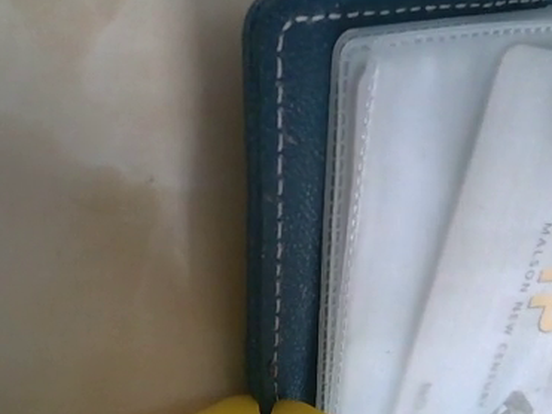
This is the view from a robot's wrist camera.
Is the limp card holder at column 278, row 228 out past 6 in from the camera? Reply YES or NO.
NO.
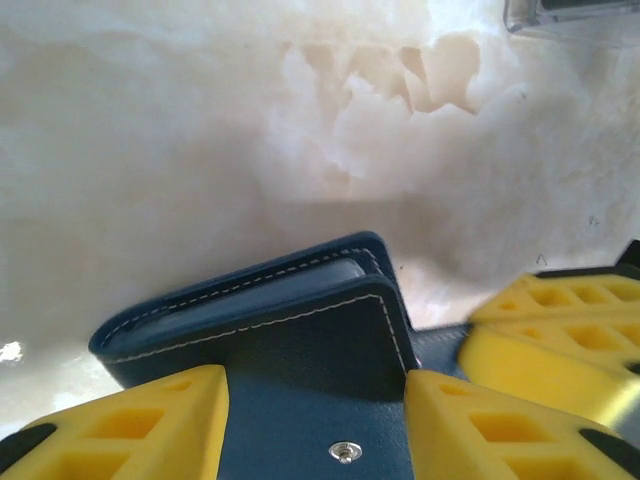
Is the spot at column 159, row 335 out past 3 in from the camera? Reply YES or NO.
YES.
